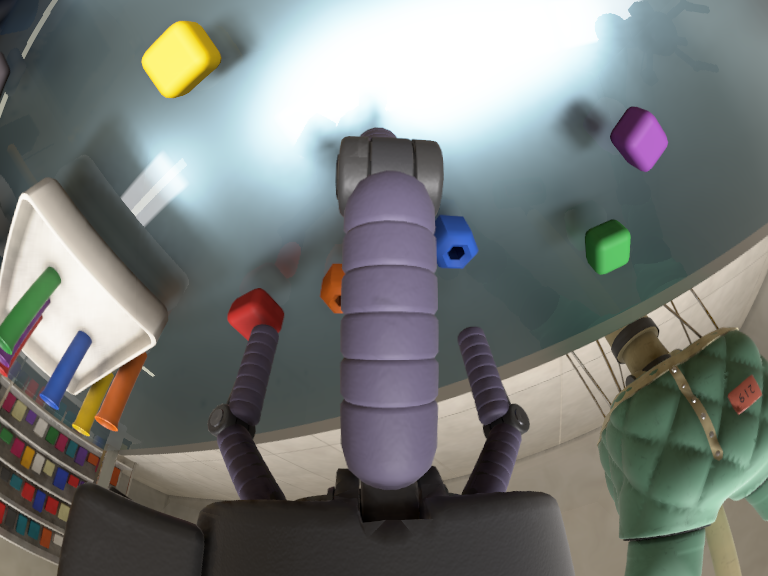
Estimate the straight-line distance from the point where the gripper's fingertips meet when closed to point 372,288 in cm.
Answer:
9.2

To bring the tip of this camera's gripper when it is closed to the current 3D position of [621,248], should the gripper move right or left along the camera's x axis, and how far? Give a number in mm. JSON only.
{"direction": "right", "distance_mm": 126}

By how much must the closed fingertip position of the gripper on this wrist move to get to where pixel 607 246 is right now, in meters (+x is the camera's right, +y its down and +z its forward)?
(0.116, -0.020, -0.003)

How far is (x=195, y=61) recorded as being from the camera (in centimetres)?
7.2

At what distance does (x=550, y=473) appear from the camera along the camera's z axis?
2633 mm

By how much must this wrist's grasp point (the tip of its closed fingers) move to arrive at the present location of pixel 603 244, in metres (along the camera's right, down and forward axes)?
(0.114, -0.021, -0.002)

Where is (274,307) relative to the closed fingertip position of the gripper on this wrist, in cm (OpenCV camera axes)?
(-5.1, 1.1, 2.4)

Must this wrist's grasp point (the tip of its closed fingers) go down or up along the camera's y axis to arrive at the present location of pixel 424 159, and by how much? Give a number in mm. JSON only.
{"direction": "up", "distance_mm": 19}

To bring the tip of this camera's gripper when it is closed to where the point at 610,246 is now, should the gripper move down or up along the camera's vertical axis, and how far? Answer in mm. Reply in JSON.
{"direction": "up", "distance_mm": 20}

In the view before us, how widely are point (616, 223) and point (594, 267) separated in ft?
0.087

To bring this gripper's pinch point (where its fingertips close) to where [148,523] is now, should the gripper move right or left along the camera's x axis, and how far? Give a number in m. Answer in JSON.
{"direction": "left", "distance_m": 0.028}

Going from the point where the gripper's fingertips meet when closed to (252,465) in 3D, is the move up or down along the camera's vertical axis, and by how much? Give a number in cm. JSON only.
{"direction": "down", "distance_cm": 5.8}

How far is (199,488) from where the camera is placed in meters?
3.706

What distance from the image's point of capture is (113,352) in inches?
7.19

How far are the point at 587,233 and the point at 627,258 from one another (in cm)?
2.8

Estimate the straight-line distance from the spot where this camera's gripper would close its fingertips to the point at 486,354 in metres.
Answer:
0.060

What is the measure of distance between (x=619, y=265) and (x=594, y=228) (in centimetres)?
2.5

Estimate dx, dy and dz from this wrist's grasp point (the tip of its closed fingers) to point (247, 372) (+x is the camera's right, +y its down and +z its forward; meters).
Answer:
(-0.051, 0.035, -0.012)

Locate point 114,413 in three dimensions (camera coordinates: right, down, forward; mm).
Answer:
(-179, 83, 144)

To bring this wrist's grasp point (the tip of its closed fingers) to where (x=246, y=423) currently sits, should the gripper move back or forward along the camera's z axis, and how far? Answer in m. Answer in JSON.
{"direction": "back", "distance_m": 0.022}
